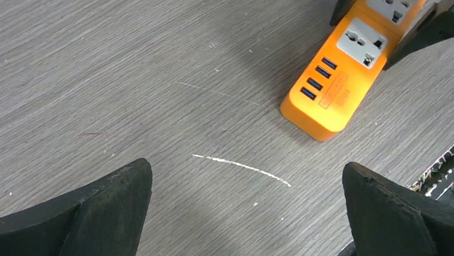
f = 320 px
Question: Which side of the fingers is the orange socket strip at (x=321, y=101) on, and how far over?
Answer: Close to 5.5 centimetres to the right.

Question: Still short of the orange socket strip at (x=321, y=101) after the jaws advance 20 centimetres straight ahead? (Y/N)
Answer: N

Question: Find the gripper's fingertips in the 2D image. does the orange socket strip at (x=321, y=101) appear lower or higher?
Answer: The orange socket strip at (x=321, y=101) is higher in the 2D image.

